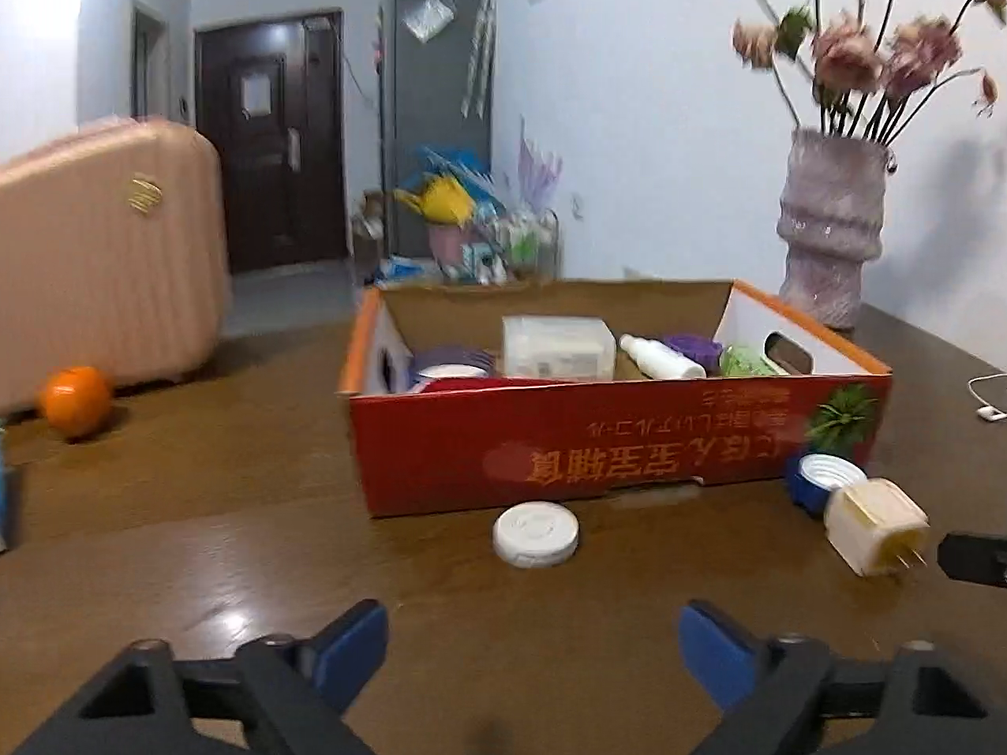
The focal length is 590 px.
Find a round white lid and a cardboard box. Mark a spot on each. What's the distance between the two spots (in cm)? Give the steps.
Round white lid: pixel (532, 533), depth: about 28.7 cm
Cardboard box: pixel (563, 440), depth: about 30.3 cm
Offset across the image: about 4.9 cm
Depth offset = 30.3 - 28.7 = 1.6 cm
Straight-line distance = sqrt(offset across the image^2 + depth offset^2) = sqrt(4.9^2 + 1.6^2) = 5.2 cm
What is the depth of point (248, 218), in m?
3.991
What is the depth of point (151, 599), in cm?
24.3
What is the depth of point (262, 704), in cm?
7.0
